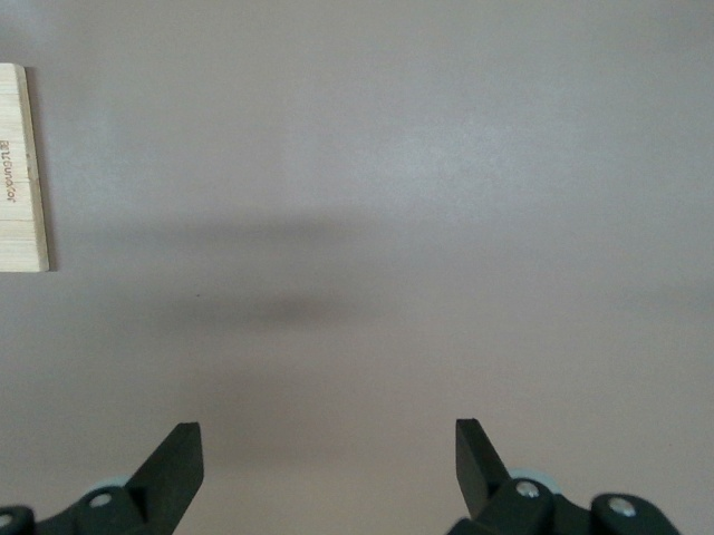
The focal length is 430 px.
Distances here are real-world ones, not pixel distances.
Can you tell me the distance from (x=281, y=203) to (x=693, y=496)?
2.158 feet

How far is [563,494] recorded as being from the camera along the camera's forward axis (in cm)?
57.2

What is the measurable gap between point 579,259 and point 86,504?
1.755ft

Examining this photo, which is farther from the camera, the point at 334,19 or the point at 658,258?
the point at 658,258

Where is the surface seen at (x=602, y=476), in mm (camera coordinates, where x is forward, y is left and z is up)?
(566, -322, -275)

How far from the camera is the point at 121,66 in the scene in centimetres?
49.1

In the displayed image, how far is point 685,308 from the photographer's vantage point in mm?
524

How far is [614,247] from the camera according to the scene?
51.3 cm

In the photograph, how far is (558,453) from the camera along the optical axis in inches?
22.12

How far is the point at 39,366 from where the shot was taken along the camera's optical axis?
0.559m

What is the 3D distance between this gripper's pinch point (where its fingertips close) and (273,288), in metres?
0.383

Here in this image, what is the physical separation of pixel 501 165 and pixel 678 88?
211mm

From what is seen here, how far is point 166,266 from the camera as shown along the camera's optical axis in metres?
0.532

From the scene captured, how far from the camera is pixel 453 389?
55.0 cm

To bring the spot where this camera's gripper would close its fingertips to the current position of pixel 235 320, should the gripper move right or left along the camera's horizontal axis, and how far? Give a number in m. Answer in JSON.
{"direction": "left", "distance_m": 0.145}

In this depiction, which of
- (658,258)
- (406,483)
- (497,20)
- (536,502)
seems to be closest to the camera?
(536,502)

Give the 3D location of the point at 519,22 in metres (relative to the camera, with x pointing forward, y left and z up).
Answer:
(0.472, -0.176, 0.272)

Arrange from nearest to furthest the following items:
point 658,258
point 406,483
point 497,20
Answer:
point 497,20
point 658,258
point 406,483

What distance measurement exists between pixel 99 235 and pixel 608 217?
61.5 cm

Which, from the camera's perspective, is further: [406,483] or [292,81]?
[406,483]

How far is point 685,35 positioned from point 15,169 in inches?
30.31

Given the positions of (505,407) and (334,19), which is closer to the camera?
(334,19)

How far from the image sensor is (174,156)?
0.508m

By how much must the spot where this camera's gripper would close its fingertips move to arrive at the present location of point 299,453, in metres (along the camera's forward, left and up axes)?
(0.408, 0.069, -0.185)

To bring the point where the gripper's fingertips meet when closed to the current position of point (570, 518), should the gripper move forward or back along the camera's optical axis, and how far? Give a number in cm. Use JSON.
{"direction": "back", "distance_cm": 6.3}

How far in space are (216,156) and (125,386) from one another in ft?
1.059

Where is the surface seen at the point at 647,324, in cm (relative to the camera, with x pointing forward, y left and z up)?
(52.9, -35.6, -6.9)
